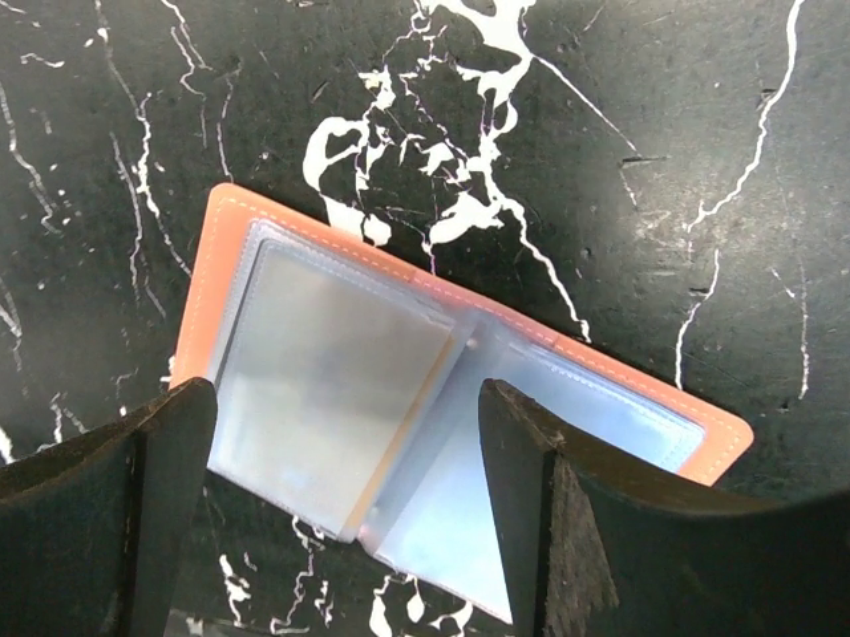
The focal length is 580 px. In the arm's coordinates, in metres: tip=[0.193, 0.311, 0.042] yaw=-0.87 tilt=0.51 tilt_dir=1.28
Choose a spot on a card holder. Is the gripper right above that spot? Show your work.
Card holder: pixel (345, 348)
Going straight down, the gripper lands at: (366, 354)
Offset right in the image ≈ -0.007 m
Offset up in the image ≈ 0.002 m
Image right, in the arm's axes = (cos(yaw), sin(yaw)) = (cos(-0.87), sin(-0.87)) = (0.645, -0.764)
Image up, in the arm's axes = (-sin(yaw), cos(yaw)) = (0.764, 0.645)
Move = offset right × image right + offset up × image up = -0.007 × (0.645, -0.764) + 0.002 × (0.764, 0.645) = (-0.003, 0.007) m
Target = tip + move = (0.193, 0.311) + (-0.003, 0.007) = (0.190, 0.318) m
Length of the move = √((-0.003)² + 0.007²) = 0.008 m
Lined up (within 0.02 m)? 0.008 < 0.02, so yes
